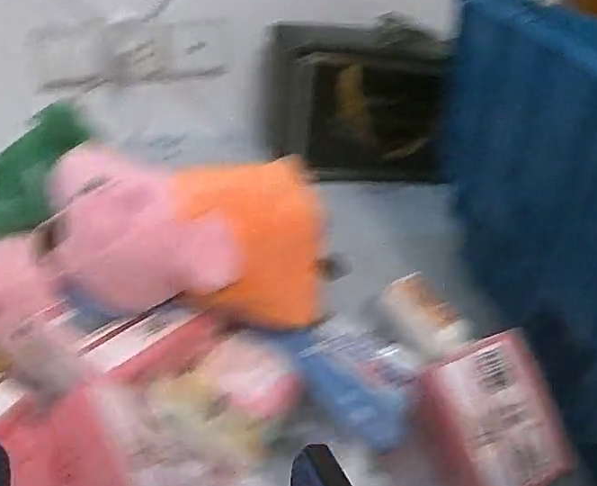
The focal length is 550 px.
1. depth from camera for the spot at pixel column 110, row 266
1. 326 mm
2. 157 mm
1
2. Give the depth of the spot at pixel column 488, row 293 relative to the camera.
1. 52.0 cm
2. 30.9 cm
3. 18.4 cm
1
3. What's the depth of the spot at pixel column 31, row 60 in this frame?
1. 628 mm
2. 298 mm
1
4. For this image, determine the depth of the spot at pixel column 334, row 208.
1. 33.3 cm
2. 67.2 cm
2
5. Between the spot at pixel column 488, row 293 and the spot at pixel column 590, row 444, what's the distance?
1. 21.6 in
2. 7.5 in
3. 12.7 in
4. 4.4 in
2
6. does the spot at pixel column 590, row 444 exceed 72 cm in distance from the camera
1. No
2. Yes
1
